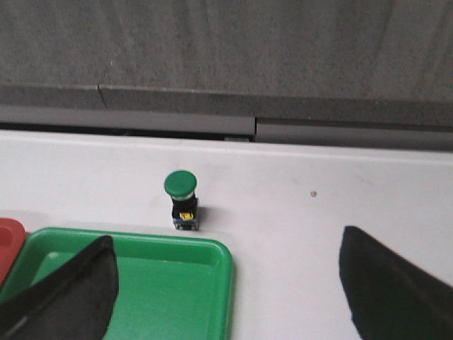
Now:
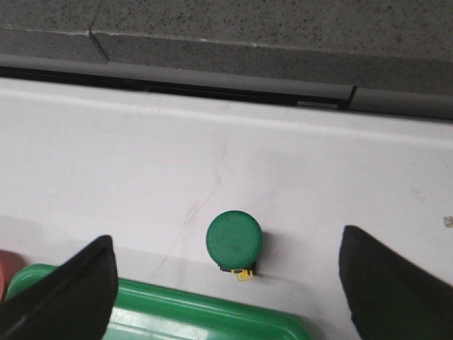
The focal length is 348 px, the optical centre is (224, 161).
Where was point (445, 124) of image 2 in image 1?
[312, 145]
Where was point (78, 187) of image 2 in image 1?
[75, 189]
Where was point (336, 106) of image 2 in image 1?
[248, 140]
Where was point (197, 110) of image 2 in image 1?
[160, 144]
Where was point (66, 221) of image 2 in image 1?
[65, 209]
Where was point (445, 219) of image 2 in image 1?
[311, 193]
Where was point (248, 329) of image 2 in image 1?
[190, 253]
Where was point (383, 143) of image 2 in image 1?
[277, 156]
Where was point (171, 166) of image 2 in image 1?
[141, 174]
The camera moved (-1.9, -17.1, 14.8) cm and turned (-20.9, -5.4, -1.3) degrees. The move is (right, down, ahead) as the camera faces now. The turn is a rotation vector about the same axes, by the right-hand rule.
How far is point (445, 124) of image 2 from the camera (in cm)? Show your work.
Same point in image 1: (312, 145)
Lens distortion: small
Corrected for the turn = (312, 145) rotated by (20.9, 5.4, 1.3) degrees = (360, 9)
Disparity in y = 9 − 124 = -115 px
Pixels from centre = 9 − 161 = -152 px
Depth = (focal length × move down − pixels from centre × move ahead) / disparity = (348 × (-17.1) − (-152) × 14.8) / (-115) = (-5950.8 − (-2249.6)) / (-115) = -3701.2 / (-115) = 32.2 cm
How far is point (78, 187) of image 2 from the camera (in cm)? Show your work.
Same point in image 1: (75, 189)
Lens distortion: small
Corrected for the turn = (75, 189) rotated by (20.9, 5.4, 1.3) degrees = (109, 57)
Disparity in y = 57 − 187 = -130 px
Pixels from centre = 57 − 161 = -104 px
Depth = (focal length × move down − pixels from centre × move ahead) / disparity = (348 × (-17.1) − (-104) × 14.8) / (-130) = (-5950.8 − (-1539.2)) / (-130) = -4411.6 / (-130) = 33.9 cm
